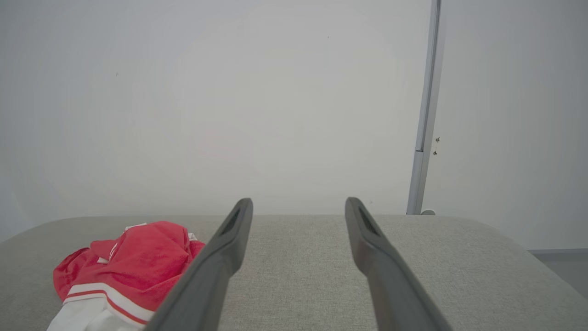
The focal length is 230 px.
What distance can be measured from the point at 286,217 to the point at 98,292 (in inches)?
12.55

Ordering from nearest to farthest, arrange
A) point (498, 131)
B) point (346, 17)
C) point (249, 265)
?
point (249, 265)
point (346, 17)
point (498, 131)

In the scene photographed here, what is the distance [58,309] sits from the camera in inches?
11.27

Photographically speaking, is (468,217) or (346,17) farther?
(468,217)

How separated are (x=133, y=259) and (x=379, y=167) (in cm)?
57.2

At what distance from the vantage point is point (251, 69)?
571 mm

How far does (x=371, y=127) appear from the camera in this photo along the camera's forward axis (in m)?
0.601

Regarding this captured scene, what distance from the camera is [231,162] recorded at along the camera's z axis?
649 mm

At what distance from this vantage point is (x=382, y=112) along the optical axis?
1.925 feet

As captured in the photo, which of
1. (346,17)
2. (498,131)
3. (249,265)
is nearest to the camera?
(249,265)

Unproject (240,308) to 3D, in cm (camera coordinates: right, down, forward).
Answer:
(-6.7, 17.9, 28.0)

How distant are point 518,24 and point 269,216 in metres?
0.775

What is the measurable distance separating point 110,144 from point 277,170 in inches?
19.34

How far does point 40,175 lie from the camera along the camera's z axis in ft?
2.287

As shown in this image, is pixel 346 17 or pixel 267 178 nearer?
pixel 346 17

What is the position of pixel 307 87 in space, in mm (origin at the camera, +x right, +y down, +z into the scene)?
(34, -194, 578)

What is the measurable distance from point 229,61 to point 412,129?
0.500 metres

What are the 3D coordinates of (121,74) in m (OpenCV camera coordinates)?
(-0.454, -0.235, 0.588)

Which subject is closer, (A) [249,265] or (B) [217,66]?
(A) [249,265]

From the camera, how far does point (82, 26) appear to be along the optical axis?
556 millimetres

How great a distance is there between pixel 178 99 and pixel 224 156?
190mm

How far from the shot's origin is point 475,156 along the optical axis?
25.78 inches

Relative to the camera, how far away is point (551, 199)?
2.229 ft
